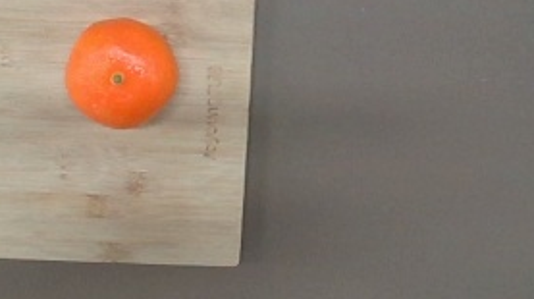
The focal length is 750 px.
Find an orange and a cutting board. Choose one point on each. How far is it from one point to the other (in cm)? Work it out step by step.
Orange: pixel (122, 74), depth ≈ 48.2 cm
Cutting board: pixel (37, 182), depth ≈ 55.5 cm
Offset in the image plane ≈ 10.6 cm
Depth offset = 55.5 − 48.2 = 7.3 cm
Total distance = √(offset in the image plane² + depth offset²) = √(10.6² + 7.3²) = 12.9 cm
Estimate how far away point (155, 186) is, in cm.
55.8
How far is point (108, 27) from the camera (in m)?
0.50
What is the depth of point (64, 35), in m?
0.53
